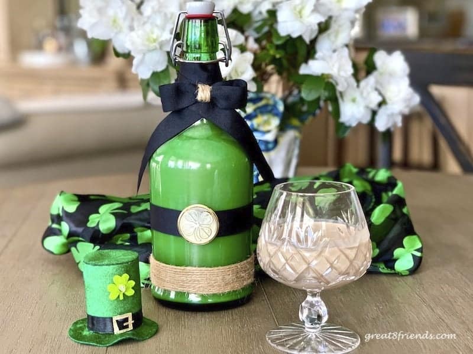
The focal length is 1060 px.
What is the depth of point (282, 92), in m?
1.38
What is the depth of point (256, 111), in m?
1.32
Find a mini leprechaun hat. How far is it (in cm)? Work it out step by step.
Pixel: (112, 300)
Endpoints: (111, 344), (113, 249)
Apparent size = √((113 − 111)² + (344 − 249)²) = 95 px
True size ≈ 8.3 cm
Distance from the camera = focal length × true size ÷ apparent size = 1060 × 8.3 ÷ 95 = 92.6 cm
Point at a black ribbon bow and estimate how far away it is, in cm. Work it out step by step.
Pixel: (206, 110)
Endpoints: (161, 97), (271, 170)
Apparent size = √((271 − 161)² + (170 − 97)²) = 132 px
True size ≈ 12.3 cm
Distance from the camera = focal length × true size ÷ apparent size = 1060 × 12.3 ÷ 132 = 98.8 cm
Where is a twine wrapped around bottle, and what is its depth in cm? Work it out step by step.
Pixel: (203, 277)
Endpoints: (151, 277), (253, 276)
Apparent size = √((253 − 151)² + (277 − 276)²) = 102 px
True size ≈ 9.6 cm
Distance from the camera = focal length × true size ÷ apparent size = 1060 × 9.6 ÷ 102 = 99.8 cm
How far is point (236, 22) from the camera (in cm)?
125.8
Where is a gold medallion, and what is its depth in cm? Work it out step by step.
Pixel: (198, 224)
Endpoints: (181, 213), (216, 235)
Apparent size = √((216 − 181)² + (235 − 213)²) = 41 px
True size ≈ 3.8 cm
Distance from the camera = focal length × true size ÷ apparent size = 1060 × 3.8 ÷ 41 = 98.2 cm
